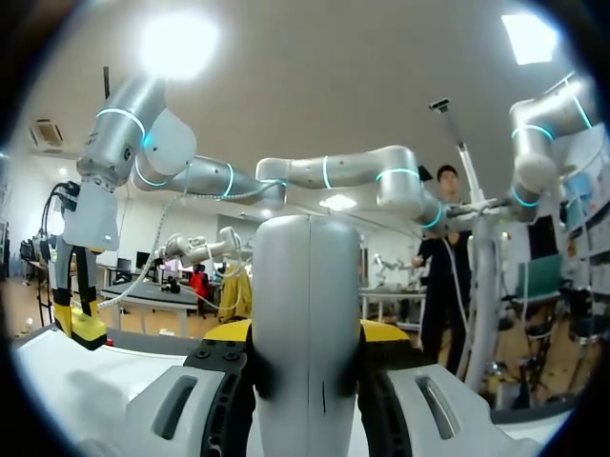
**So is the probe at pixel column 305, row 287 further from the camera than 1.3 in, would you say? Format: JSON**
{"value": true}

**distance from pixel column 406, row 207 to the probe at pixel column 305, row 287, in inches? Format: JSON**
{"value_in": 19.1}

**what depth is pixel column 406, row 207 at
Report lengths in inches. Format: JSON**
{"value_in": 18.8}

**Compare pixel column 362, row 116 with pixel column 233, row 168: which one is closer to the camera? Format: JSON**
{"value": "pixel column 233, row 168"}

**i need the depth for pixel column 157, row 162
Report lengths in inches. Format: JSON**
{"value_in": 9.5}

